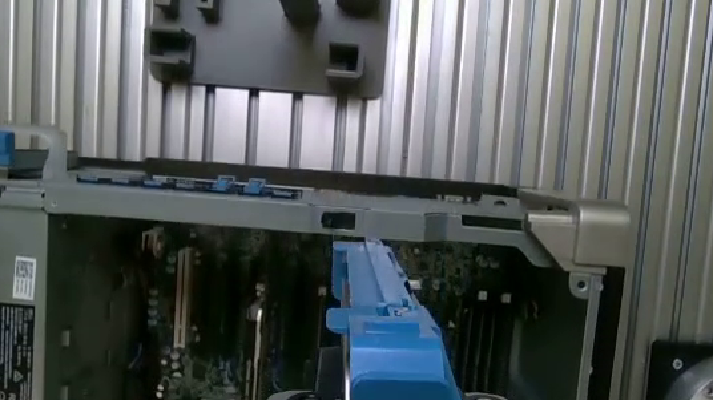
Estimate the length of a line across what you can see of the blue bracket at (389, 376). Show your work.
Physical size ≈ 2.0 cm
Edge pixels: (350, 383), (449, 366)
Size in the image = √((449 - 350)² + (383 - 366)²) = 100 px
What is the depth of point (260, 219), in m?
0.304
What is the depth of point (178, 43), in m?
0.441
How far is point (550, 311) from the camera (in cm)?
39.3
